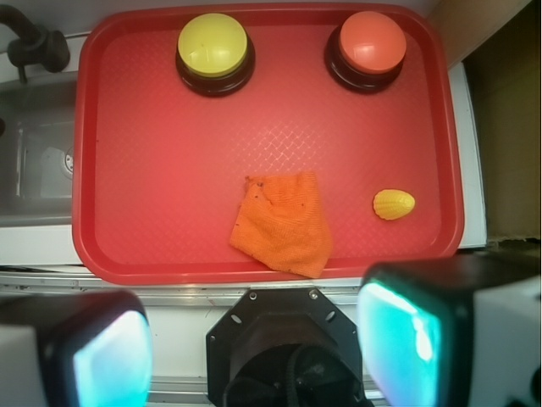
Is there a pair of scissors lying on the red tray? No, there is no pair of scissors on the red tray.
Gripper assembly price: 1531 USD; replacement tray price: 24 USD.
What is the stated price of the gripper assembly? The stated price of the gripper assembly is 1531 USD.
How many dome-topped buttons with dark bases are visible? Two buttons
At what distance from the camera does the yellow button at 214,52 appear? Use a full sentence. Measured from the camera, the yellow button at 214,52 is 27.6 centimetres away.
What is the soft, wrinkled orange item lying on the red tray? An orange cloth
